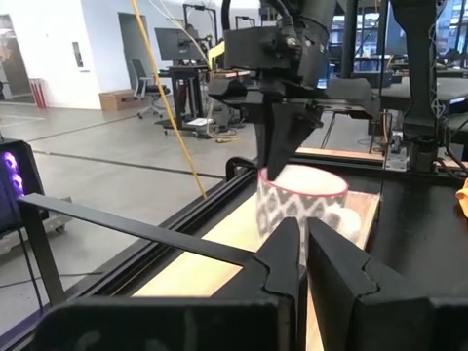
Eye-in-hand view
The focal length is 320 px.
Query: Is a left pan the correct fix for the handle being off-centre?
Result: No.
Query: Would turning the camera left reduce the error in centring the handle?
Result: No.
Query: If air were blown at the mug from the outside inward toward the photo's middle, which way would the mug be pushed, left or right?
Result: Left.
